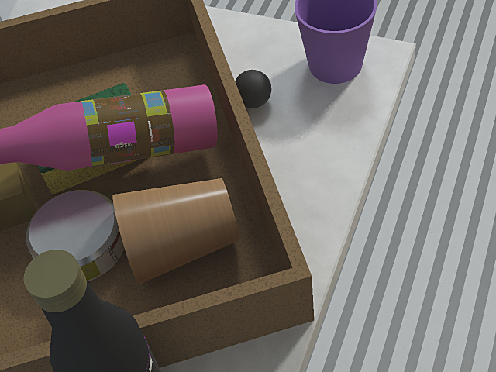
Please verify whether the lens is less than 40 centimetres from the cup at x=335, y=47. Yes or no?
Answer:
No
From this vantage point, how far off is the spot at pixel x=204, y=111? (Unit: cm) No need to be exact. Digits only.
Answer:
66
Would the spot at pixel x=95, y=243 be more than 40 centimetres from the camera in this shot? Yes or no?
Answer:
Yes
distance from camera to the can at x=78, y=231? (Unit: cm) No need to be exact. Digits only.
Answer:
65
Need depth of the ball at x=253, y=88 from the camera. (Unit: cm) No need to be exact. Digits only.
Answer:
74
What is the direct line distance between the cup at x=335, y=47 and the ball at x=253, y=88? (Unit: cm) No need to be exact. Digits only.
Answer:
9
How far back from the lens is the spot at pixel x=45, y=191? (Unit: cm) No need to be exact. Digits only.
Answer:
73
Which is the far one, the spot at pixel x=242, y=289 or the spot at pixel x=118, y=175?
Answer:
spot at pixel x=118, y=175
